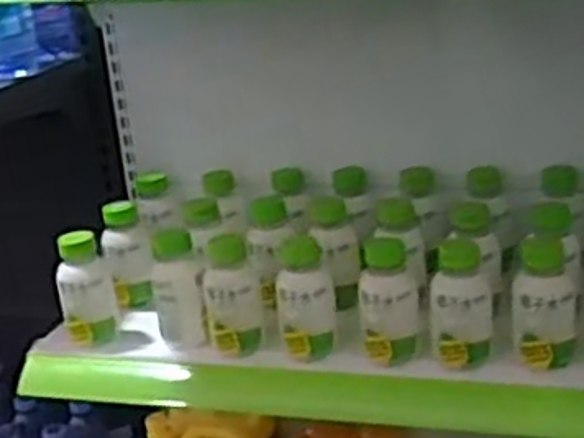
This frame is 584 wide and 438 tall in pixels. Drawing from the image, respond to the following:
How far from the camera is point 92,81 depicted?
1342 mm

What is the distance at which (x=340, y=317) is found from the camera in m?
1.074

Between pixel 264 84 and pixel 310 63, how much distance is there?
2.63 inches

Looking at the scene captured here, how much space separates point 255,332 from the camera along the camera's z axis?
1.053 meters

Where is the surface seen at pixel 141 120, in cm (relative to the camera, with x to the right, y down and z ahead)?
(-20.2, -13.2, 132.1)

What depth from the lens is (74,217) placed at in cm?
143.0

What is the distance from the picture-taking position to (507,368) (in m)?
0.965

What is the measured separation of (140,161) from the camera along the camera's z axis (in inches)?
52.74

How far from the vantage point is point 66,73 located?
1.363 m

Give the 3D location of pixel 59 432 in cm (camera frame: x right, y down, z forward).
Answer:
(-32.3, 29.7, 134.9)

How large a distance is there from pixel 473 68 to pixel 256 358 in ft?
1.577

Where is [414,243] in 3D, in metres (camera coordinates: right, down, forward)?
(0.138, 0.028, 1.097)

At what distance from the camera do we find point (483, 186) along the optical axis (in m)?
1.175

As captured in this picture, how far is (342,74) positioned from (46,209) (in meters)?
0.488

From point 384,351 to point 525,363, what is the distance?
0.140 m

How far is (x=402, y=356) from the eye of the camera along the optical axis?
0.986 m
